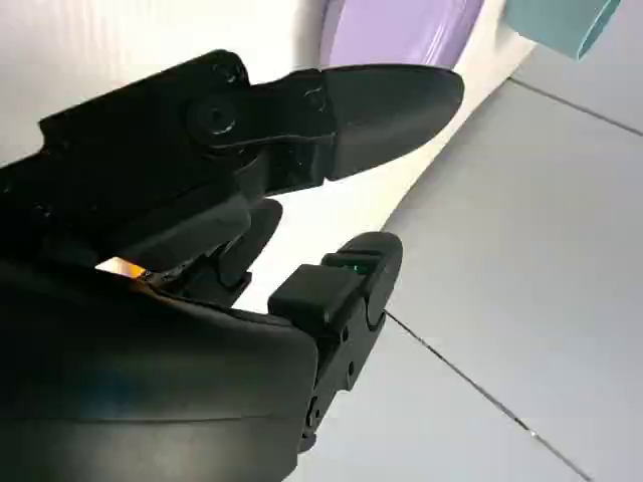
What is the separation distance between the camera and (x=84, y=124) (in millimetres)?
57

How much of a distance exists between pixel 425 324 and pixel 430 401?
10.0 centimetres

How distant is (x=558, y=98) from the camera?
564mm

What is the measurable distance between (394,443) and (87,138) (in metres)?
0.56

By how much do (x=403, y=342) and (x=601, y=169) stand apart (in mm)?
354

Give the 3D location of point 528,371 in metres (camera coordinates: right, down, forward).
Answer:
(0.260, 0.166, 0.488)

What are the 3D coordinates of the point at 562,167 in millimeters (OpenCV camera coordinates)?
(332, -100, 537)

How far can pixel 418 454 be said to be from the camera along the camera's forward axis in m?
0.51

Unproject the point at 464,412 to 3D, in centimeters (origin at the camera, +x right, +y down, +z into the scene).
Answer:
(18.4, 22.3, 50.1)

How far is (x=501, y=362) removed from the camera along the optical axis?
0.50 metres

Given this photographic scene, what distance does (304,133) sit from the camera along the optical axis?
66mm

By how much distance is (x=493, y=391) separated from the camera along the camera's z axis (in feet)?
1.63

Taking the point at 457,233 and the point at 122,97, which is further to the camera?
the point at 457,233

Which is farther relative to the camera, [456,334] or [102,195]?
[456,334]

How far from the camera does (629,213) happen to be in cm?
49.4

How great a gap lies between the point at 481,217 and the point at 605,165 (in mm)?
169

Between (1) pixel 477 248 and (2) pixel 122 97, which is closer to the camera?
(2) pixel 122 97

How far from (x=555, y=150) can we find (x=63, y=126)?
62.0cm

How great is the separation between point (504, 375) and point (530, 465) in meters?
0.10

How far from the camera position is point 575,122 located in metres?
0.55

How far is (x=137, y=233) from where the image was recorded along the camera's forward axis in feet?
0.19
